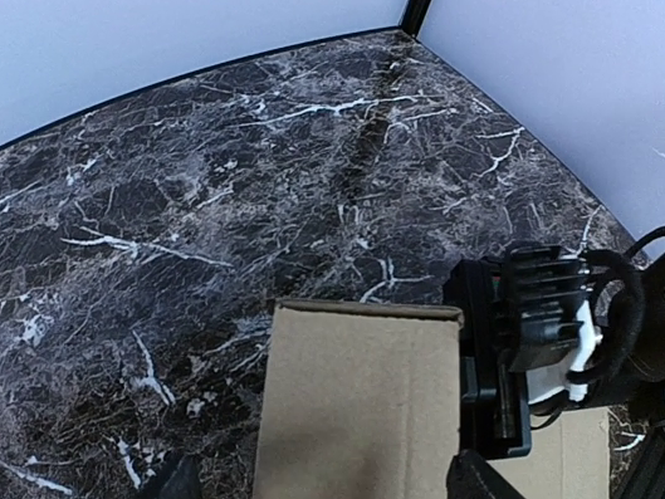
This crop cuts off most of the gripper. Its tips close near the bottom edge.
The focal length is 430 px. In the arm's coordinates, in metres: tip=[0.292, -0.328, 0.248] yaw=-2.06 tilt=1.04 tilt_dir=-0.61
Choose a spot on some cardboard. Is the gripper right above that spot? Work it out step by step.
Cardboard: pixel (360, 438)
Where the gripper would land: (314, 482)
Offset right in the image ≈ 0.013 m
Offset up in the image ≈ 0.012 m
Image right, in the arm's axes = (cos(yaw), sin(yaw)) = (cos(-2.06), sin(-2.06)) = (-0.470, -0.883)
Image up, in the arm's axes = (-sin(yaw), cos(yaw)) = (0.883, -0.470)
Move = offset right · image right + offset up · image up = 0.013 · (-0.470, -0.883) + 0.012 · (0.883, -0.470) = (0.004, -0.017) m
New position = tip + move = (0.292, -0.328) + (0.004, -0.017) = (0.296, -0.345) m
Length of the move = √(0.004² + (-0.017)²) = 0.017 m
Lined up (within 0.02 m)? 0.017 < 0.02, so yes
